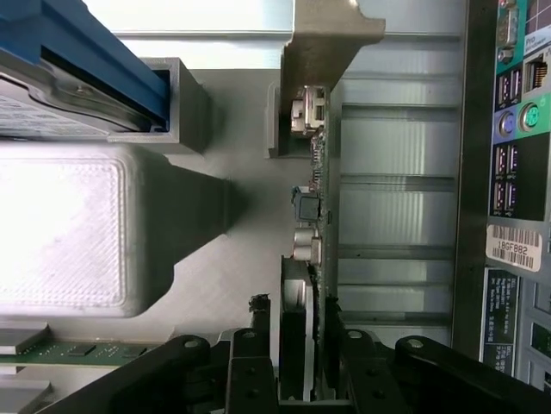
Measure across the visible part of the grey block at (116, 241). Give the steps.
Physical size: about 2.7 cm
Opposite edges: (115, 317), (118, 146)
Size in the image = sqrt((118 - 115)^2 + (317 - 146)^2) = 171 px
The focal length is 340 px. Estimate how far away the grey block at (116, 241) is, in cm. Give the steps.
Depth = focal length * physical size / size in the image = 340 * 2.7 / 171 = 5.4 cm
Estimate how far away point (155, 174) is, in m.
0.059
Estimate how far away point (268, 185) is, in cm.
19.0
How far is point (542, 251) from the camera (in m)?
0.139
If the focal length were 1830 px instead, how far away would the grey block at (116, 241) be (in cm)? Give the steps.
Depth = focal length * physical size / size in the image = 1830 * 2.7 / 171 = 28.9 cm
